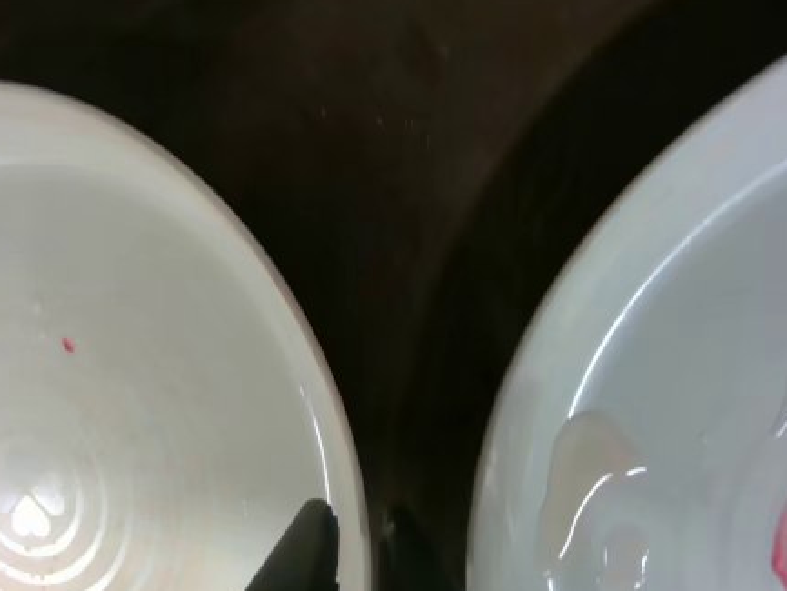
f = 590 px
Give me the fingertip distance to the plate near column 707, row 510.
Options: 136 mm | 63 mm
63 mm

